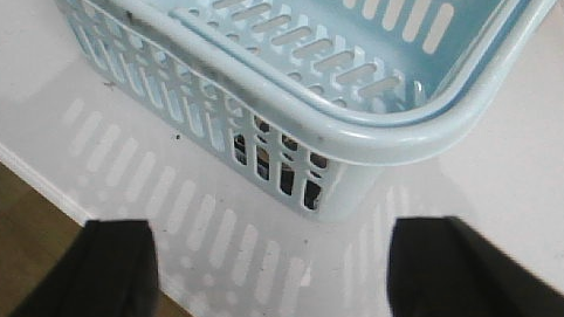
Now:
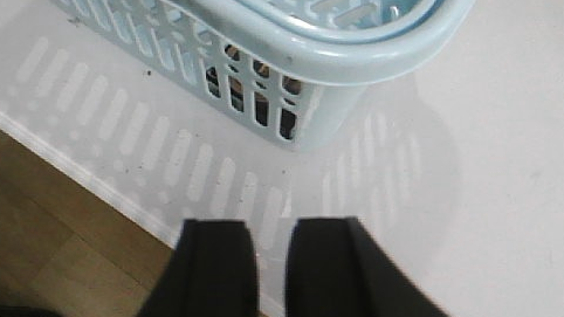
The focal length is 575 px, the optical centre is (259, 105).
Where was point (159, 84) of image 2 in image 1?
[187, 148]
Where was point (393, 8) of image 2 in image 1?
[417, 83]
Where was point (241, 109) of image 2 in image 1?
[266, 177]
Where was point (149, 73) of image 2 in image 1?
[177, 137]
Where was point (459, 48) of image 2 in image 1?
[481, 124]
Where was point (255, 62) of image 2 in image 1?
[285, 137]
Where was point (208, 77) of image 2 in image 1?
[236, 145]
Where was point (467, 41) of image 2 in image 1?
[489, 117]
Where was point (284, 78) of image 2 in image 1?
[313, 154]
